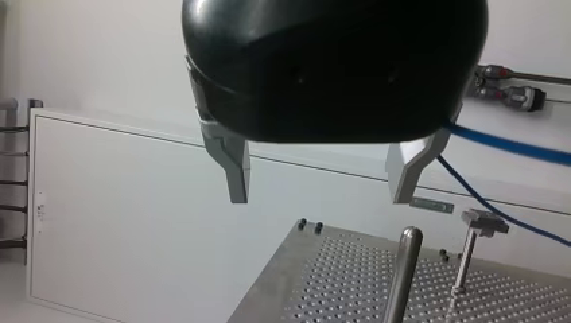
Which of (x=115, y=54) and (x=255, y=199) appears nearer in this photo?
(x=255, y=199)

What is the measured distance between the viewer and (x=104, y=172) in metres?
1.338

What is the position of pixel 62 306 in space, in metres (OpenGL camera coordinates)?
(-0.813, -0.472, -1.466)

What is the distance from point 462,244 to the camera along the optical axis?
1.131 meters

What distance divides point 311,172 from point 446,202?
379mm

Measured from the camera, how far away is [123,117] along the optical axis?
4.884 ft

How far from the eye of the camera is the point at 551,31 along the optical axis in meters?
1.227

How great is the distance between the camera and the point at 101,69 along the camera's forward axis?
5.174 feet

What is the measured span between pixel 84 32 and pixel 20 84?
1.187ft

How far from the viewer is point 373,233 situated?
1178mm

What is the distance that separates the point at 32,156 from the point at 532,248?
156.2cm

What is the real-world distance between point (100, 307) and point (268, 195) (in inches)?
29.42

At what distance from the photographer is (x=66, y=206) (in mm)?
1394

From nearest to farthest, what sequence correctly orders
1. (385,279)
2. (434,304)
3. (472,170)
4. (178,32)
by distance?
(434,304) < (385,279) < (472,170) < (178,32)

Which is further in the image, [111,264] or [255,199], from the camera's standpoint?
[111,264]

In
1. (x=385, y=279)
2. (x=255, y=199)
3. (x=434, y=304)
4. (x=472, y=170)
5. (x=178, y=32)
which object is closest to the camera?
(x=434, y=304)

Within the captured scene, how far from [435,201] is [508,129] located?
1.295 feet

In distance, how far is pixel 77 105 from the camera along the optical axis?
5.341ft

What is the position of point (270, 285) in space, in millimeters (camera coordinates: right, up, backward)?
(-24, -130, -477)

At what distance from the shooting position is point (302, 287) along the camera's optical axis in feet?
1.597

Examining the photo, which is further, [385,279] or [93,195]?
[93,195]

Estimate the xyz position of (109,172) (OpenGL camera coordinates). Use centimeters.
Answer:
(-58.6, 0.5, -133.3)

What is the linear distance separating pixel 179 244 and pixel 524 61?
3.999 feet
